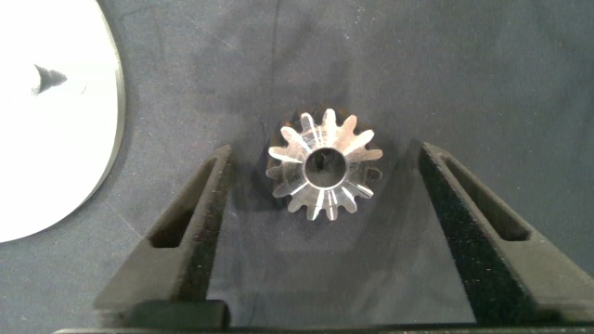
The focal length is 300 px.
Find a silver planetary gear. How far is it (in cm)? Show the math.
Location: (320, 172)
Opposite edges: (309, 219), (334, 112)
Apparent size = sqrt((334 - 309)^2 + (219 - 112)^2) = 110 px
Physical size: about 4.1 cm
Distance from the camera = focal length * physical size / apparent size = 300 * 4.1 / 110 = 11.2 cm
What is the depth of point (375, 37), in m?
0.12
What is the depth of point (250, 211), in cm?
13.8
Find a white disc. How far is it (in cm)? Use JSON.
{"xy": [62, 100], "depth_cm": 11.1}
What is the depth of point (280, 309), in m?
0.16
